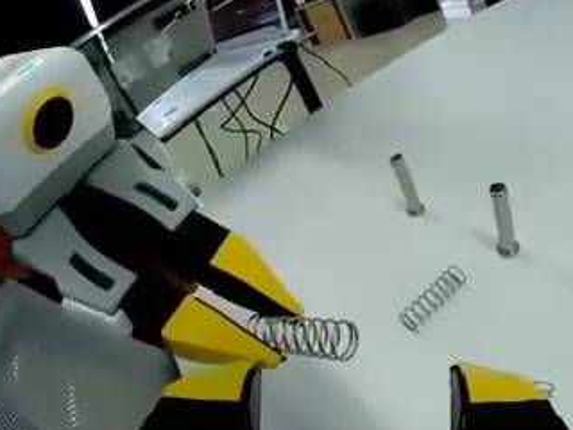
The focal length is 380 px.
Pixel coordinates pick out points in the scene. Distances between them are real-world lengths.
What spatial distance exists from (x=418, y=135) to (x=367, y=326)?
0.267 meters

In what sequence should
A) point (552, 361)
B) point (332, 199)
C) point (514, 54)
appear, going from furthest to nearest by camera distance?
point (514, 54)
point (332, 199)
point (552, 361)

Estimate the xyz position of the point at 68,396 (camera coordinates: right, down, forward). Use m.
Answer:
(-0.178, 0.141, 0.239)

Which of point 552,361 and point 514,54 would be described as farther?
point 514,54

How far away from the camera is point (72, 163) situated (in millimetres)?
157

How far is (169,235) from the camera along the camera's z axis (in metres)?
0.169

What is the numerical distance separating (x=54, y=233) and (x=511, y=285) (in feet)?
0.871

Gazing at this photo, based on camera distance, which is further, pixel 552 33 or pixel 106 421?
pixel 552 33

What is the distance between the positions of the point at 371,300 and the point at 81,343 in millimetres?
252

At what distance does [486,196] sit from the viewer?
11.46 inches

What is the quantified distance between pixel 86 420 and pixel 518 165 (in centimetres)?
43.0

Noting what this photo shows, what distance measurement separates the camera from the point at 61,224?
157 mm

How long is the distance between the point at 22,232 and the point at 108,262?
46 mm

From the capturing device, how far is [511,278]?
21.9 centimetres

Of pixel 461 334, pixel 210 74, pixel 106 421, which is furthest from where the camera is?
pixel 210 74

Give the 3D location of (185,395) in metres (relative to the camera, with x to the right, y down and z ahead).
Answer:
(-0.028, 0.047, 0.091)

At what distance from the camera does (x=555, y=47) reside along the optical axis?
0.446m

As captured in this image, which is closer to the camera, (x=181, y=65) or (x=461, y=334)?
(x=461, y=334)

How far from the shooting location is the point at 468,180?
0.320 meters

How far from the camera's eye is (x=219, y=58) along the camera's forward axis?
0.727 m

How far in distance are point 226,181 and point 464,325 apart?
18.10 inches

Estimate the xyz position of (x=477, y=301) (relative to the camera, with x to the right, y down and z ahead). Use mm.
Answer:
(123, 59, 222)

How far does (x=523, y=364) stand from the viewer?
171mm
